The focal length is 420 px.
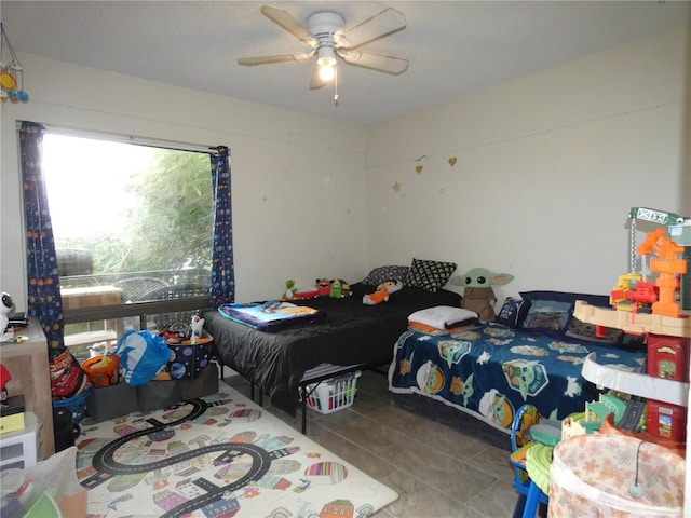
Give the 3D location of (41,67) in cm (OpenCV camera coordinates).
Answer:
(-212, -134, 291)

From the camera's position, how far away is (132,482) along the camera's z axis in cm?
217

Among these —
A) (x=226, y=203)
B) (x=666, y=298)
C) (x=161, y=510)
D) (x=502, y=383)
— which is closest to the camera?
(x=666, y=298)

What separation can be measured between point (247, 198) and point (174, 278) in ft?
3.24

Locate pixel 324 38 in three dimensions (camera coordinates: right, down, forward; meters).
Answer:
(-0.12, -1.26, 2.38)

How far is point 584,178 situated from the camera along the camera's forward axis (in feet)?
10.2

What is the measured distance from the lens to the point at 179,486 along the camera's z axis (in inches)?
84.3

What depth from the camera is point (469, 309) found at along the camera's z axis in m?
3.58

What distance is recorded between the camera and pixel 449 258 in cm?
406

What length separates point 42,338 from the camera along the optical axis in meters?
2.11

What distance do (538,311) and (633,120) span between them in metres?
1.47

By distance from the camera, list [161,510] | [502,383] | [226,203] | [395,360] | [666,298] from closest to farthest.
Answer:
1. [666,298]
2. [161,510]
3. [502,383]
4. [395,360]
5. [226,203]

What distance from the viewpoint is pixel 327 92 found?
3.68 metres

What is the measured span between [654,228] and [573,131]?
0.91 meters

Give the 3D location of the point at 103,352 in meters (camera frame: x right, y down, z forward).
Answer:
(-1.91, 0.74, 3.30)

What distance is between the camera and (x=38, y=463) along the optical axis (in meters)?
1.67

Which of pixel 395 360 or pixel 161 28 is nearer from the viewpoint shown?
pixel 161 28

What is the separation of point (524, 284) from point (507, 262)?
0.76ft

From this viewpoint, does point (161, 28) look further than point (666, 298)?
Yes

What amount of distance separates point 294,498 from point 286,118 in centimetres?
338

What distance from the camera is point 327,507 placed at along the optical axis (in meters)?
1.98

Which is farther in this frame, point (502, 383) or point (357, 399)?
point (357, 399)

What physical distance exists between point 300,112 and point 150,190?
168cm
